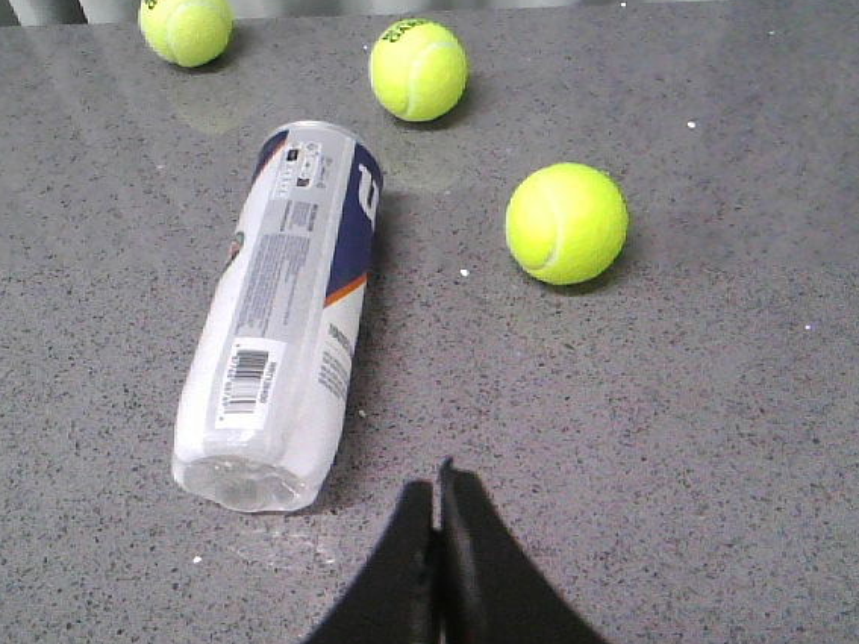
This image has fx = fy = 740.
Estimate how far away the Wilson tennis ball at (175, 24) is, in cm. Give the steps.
Actual size ≈ 6.8 cm
Endpoints: (140, 24), (232, 24)
Apparent size = 232 - 140 = 92 px
Distance = focal length · actual size / apparent size = 740 · 6.8 / 92 = 54.7 cm
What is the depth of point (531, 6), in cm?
65.3
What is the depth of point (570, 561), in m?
0.331
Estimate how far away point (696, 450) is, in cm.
36.2
